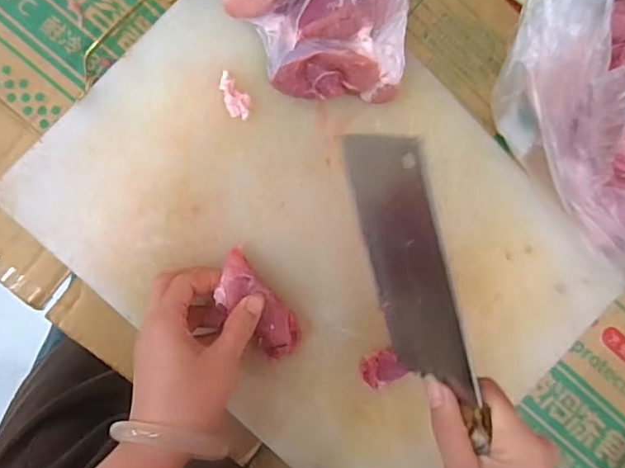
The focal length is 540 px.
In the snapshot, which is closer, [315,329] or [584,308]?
[315,329]

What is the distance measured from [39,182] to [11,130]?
4.8 cm

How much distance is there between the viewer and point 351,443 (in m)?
0.462

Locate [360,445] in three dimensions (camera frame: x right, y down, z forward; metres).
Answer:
(0.037, 0.175, 0.462)

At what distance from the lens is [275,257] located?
0.433 metres

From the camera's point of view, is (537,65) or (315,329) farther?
(315,329)

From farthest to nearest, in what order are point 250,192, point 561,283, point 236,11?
point 561,283
point 250,192
point 236,11

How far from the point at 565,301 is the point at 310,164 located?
0.829 ft

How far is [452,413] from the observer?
36.4cm

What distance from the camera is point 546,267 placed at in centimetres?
48.6

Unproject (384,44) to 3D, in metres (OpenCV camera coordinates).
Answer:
(0.051, -0.140, 0.399)

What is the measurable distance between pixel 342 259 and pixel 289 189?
0.072m

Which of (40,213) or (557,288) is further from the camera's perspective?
(557,288)

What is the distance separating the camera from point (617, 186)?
0.462 m

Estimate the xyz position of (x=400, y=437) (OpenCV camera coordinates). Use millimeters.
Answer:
(69, 167, 463)

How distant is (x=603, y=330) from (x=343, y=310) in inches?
9.79

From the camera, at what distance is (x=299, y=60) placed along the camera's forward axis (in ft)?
1.251

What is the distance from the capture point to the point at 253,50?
0.410 meters

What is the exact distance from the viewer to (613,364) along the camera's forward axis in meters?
0.532

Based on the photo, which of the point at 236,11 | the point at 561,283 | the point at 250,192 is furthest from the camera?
the point at 561,283

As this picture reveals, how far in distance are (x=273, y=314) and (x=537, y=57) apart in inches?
10.37

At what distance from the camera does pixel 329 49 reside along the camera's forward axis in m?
0.383

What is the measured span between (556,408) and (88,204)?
1.464 ft
